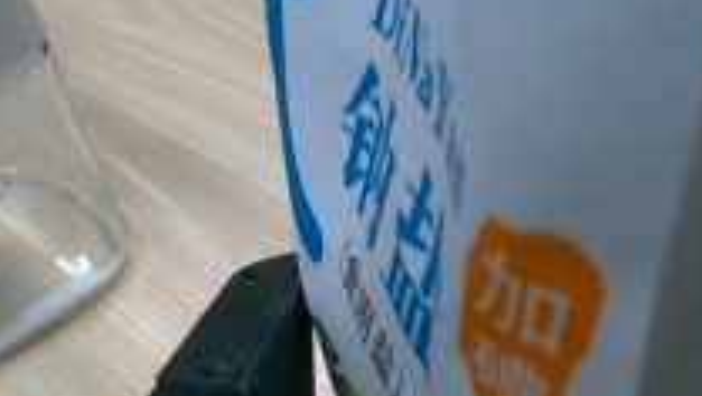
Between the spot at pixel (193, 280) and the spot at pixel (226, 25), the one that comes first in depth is the spot at pixel (193, 280).
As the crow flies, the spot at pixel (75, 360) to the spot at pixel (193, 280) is 36 mm.
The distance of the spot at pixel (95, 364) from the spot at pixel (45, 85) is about 67 mm.
